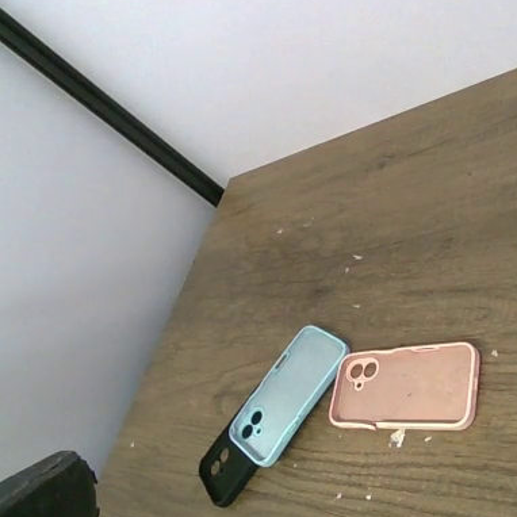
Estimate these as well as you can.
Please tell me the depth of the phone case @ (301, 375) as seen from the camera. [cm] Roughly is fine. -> about 57cm
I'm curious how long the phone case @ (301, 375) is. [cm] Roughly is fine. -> about 15cm
